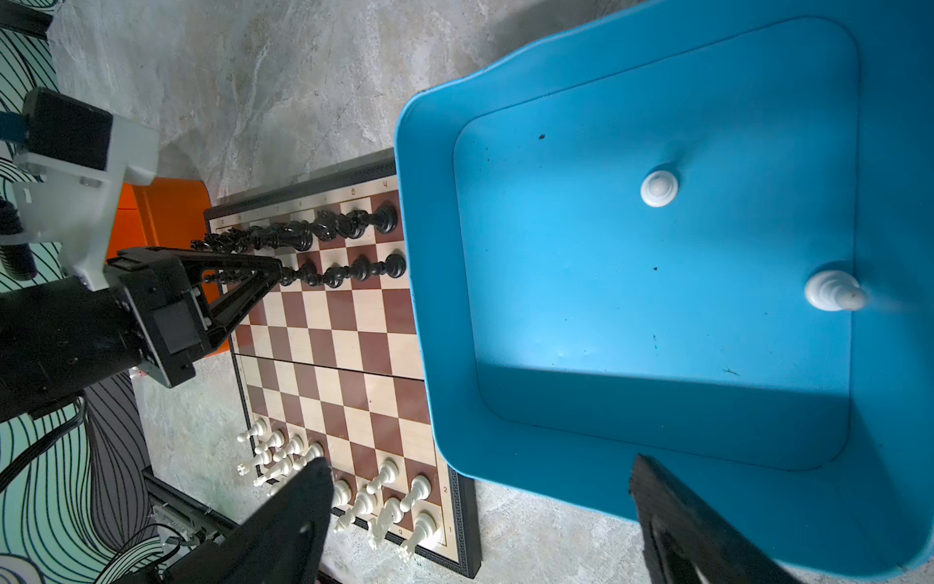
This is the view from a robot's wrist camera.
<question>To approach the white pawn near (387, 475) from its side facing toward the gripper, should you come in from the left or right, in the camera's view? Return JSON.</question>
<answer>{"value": "right"}</answer>
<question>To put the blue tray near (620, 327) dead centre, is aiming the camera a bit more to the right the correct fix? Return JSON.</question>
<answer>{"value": "yes"}</answer>
